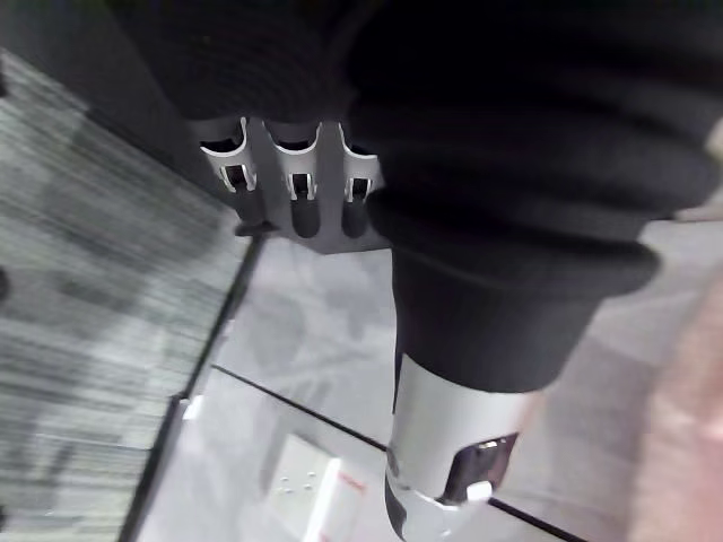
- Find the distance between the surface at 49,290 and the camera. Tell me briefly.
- Depth: 20.2 inches.
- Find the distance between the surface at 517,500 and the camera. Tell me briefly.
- Depth: 9.5 inches.
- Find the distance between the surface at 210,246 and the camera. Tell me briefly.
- Depth: 26.9 inches.
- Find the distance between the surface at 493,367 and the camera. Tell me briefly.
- Depth: 2.6 inches.
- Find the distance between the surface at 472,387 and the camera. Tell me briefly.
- Depth: 2.8 inches.
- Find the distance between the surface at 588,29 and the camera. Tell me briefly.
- Depth: 1.5 inches.
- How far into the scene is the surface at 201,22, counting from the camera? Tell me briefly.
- I'd say 2.3 inches.
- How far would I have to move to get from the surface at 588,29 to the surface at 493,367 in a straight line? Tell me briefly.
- Looks like 2.1 inches.
